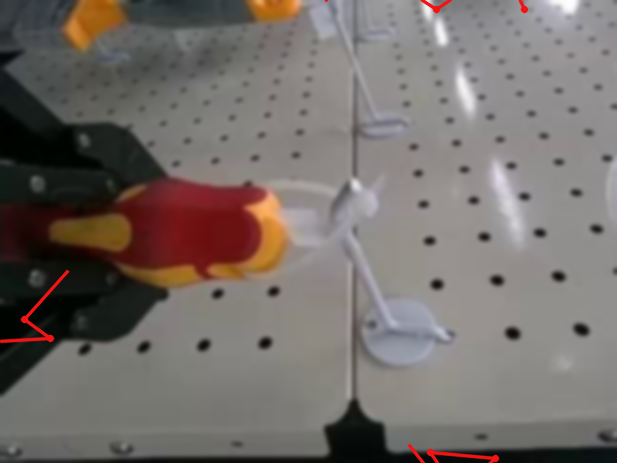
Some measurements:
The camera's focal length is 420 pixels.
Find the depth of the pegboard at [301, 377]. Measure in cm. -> 17.8 centimeters
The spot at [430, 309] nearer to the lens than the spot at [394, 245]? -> Yes
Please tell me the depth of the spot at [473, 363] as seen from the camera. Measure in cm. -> 16.8 centimeters
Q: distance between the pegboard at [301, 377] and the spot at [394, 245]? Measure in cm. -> 8.4 centimeters
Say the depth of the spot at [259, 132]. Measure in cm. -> 32.2 centimeters
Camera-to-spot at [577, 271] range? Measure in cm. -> 18.7 centimeters
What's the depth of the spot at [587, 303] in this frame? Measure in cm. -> 17.5 centimeters
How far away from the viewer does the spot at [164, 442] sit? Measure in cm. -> 17.8 centimeters
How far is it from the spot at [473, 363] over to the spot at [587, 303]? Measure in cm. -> 6.1 centimeters
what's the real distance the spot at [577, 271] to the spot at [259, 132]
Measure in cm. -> 23.3 centimeters
